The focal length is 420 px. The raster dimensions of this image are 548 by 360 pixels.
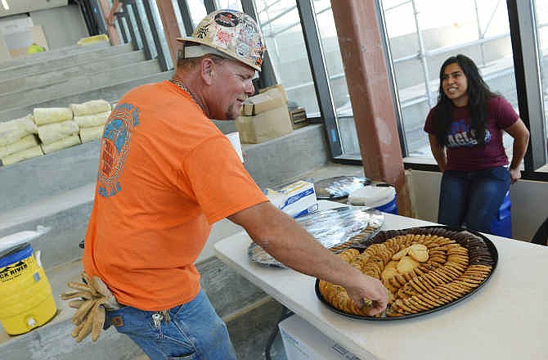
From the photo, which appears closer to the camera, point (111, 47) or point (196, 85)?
point (196, 85)

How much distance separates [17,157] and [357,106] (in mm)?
2473

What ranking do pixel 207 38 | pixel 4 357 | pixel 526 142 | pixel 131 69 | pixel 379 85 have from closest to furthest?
pixel 207 38, pixel 4 357, pixel 526 142, pixel 379 85, pixel 131 69

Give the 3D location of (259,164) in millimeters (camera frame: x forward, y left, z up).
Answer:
(3221, 111, 123)

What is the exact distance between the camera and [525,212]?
2.31 metres

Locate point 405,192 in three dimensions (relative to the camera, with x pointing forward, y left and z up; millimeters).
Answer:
(2760, -871, -84)

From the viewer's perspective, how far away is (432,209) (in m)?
2.79

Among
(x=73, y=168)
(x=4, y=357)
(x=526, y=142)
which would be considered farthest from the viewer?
(x=73, y=168)

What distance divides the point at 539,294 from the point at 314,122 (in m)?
2.86

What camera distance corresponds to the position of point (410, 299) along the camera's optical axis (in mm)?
914

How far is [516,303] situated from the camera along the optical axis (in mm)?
869

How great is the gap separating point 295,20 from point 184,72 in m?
2.63

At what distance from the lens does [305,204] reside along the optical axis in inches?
64.8

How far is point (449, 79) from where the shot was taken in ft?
7.48

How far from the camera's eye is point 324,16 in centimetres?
320

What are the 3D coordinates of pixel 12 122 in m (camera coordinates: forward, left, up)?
(3.16, 1.99, 0.44)

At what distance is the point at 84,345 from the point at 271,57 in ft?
9.72

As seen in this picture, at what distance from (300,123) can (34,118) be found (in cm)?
212

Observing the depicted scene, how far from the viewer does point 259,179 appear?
3.23 meters

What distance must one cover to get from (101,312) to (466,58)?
2.15 m

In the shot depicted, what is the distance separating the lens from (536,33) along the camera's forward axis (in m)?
2.10

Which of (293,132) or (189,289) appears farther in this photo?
(293,132)

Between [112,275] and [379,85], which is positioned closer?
[112,275]
